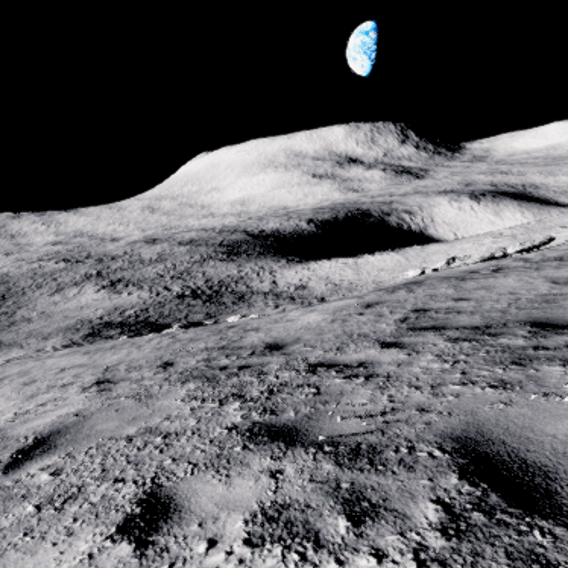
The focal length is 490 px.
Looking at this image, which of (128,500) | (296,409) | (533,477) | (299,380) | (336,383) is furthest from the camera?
(299,380)

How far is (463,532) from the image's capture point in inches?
73.3

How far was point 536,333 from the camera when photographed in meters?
5.36

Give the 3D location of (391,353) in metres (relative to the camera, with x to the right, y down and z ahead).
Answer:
(1.29, 0.85, 5.66)

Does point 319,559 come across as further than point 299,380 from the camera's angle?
No

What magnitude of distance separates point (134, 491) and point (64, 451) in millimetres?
1539

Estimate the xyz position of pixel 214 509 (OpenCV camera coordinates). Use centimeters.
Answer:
(-38, 125, 257)

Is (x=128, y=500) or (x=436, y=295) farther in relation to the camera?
(x=436, y=295)

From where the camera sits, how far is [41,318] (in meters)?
55.5

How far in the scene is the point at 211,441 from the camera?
3.71 metres

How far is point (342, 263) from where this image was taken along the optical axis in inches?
2494

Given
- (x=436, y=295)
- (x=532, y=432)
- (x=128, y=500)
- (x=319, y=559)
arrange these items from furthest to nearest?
1. (x=436, y=295)
2. (x=128, y=500)
3. (x=532, y=432)
4. (x=319, y=559)

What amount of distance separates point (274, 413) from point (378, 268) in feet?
173

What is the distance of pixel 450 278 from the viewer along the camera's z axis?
547 inches

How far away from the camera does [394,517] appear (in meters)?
2.09

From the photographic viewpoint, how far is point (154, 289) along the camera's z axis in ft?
213

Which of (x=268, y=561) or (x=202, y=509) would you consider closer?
(x=268, y=561)

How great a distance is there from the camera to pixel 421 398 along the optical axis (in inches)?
146

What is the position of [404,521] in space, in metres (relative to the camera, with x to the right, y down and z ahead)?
(0.55, 1.08, 2.04)

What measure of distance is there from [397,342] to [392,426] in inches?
124

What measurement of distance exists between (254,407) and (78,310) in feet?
189

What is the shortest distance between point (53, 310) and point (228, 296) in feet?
69.5

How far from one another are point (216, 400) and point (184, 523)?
2556 millimetres
